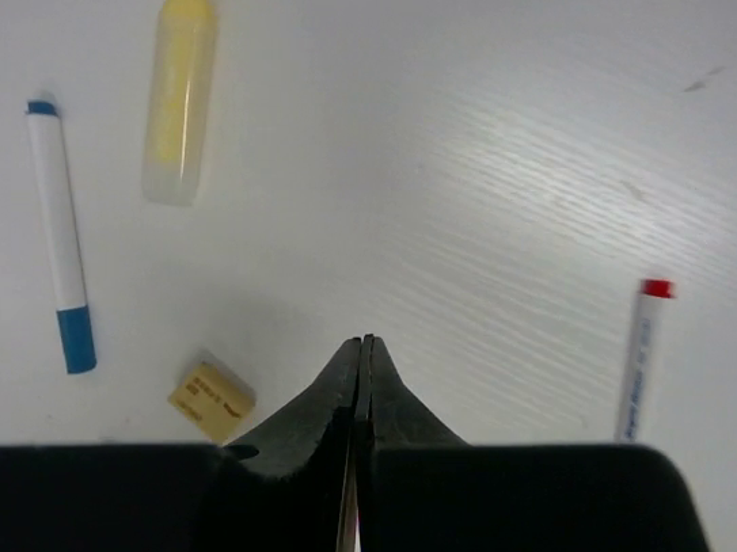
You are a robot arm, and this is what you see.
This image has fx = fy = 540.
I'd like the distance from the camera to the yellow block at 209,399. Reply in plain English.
The yellow block at 209,399 sits about 240 mm away.
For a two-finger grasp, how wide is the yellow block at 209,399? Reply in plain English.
I'd estimate 30 mm.
